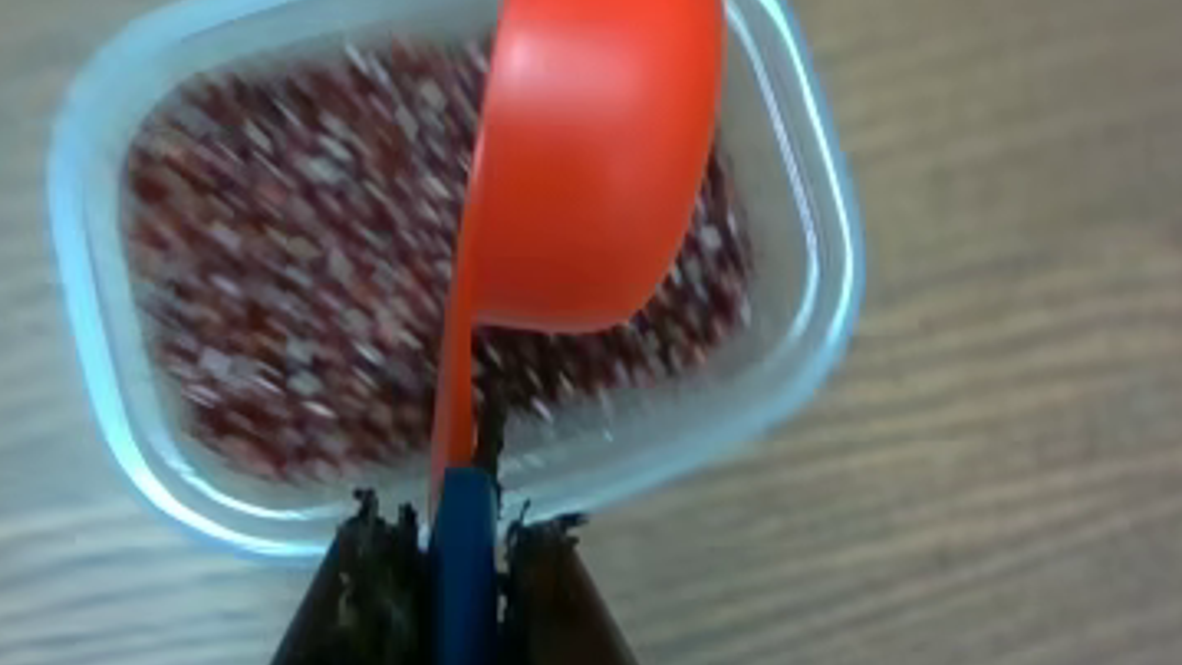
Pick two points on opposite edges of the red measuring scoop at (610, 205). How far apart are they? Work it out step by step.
True size ≈ 2.9 cm
Edges: (471, 178), (687, 220)
Size in pixels = √((687 - 471)² + (220 - 178)²) = 220 px
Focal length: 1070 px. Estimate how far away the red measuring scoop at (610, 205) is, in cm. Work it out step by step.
Depth = focal length · true size / size in pixels = 1070 · 2.9 / 220 = 14.1 cm
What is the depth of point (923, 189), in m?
0.303
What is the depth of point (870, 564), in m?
0.285
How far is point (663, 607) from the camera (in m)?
0.278
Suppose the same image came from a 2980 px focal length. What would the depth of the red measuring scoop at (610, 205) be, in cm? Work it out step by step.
Depth = focal length · true size / size in pixels = 2980 · 2.9 / 220 = 39.3 cm
